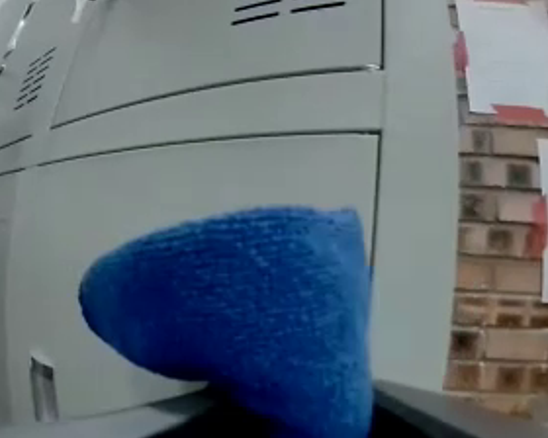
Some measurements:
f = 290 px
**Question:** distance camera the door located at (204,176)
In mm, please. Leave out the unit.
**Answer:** 147

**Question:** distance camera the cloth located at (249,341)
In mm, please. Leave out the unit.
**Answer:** 64

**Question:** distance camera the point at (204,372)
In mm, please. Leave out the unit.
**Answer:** 69

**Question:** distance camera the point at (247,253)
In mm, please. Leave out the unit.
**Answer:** 64

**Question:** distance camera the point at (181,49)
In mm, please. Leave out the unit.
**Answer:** 173

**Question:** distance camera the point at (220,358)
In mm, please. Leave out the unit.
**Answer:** 66

